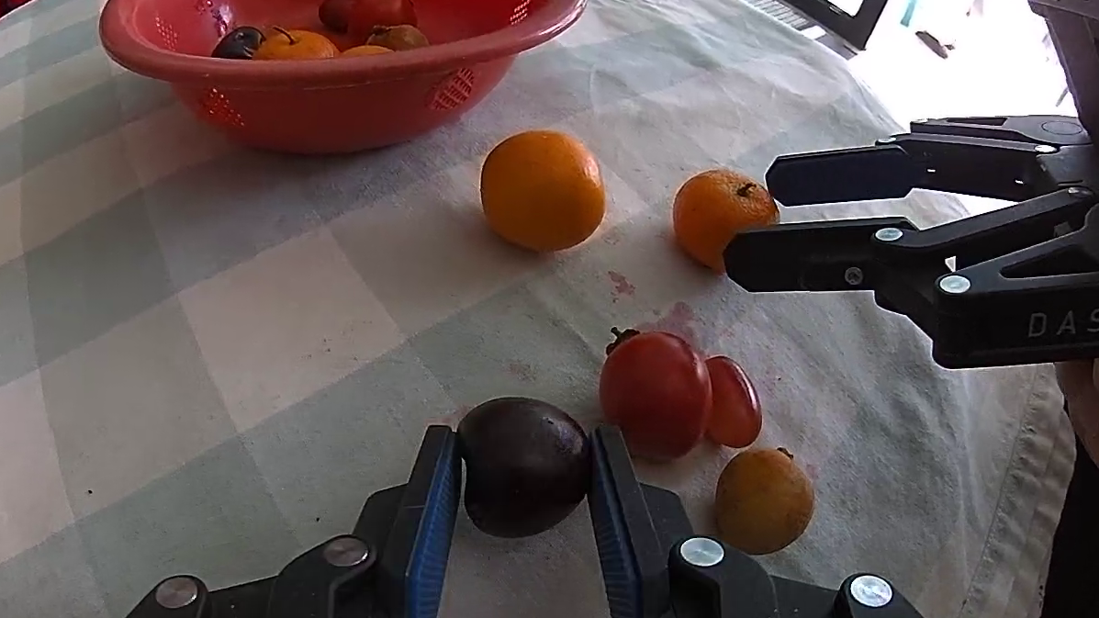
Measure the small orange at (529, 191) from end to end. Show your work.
Real span ~ 3.7 cm
Edges: (480, 191), (603, 191)
Span in pixels = 603 - 480 = 123 px
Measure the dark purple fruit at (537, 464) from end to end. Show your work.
Real span ~ 2.5 cm
Edges: (466, 472), (588, 459)
Span in pixels = sqrt((588 - 466)**2 + (472 - 459)**2) = 123 px
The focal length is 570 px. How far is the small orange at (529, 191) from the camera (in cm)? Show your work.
Depth = focal length * real span / span in pixels = 570 * 3.7 / 123 = 17.1 cm
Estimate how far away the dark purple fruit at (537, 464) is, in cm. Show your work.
Depth = focal length * real span / span in pixels = 570 * 2.5 / 123 = 11.6 cm
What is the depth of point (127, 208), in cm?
16.7
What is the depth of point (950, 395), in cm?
17.4
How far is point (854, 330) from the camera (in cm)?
18.8
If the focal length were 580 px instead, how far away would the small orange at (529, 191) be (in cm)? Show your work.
Depth = focal length * real span / span in pixels = 580 * 3.7 / 123 = 17.4 cm
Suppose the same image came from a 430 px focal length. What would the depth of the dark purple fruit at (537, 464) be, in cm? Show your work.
Depth = focal length * real span / span in pixels = 430 * 2.5 / 123 = 8.7 cm
